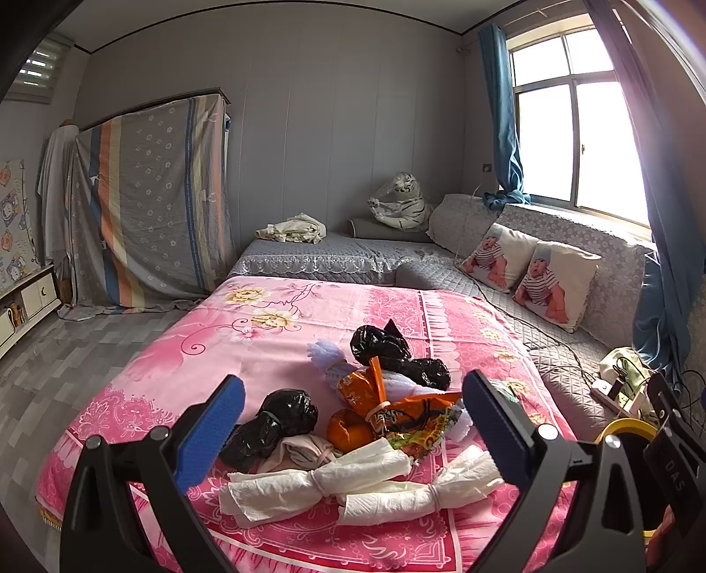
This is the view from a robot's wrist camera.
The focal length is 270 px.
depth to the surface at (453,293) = 0.71 m
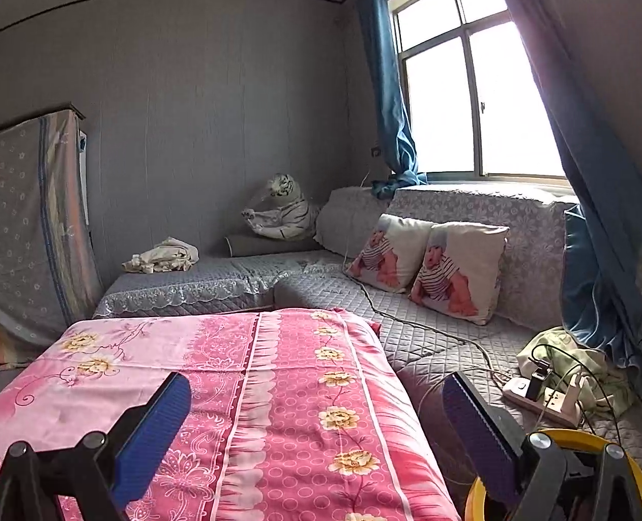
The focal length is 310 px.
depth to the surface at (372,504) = 0.22 m
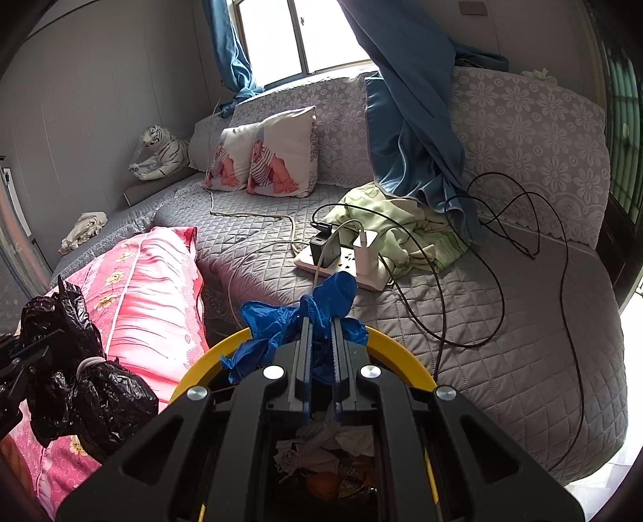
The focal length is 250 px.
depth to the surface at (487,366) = 0.26 m
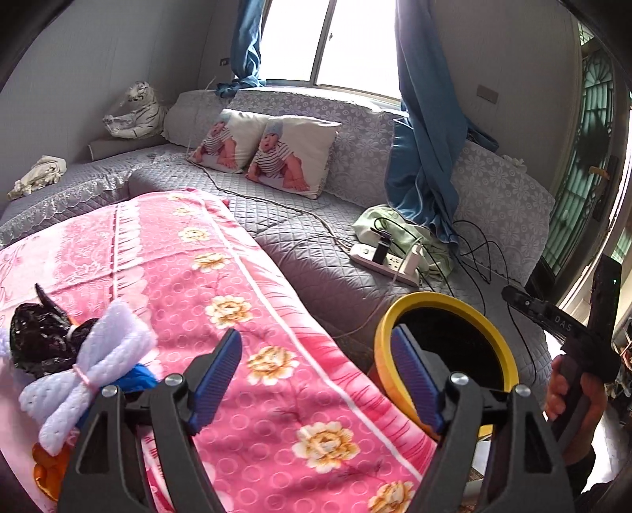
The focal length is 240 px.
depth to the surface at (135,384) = 0.14 m
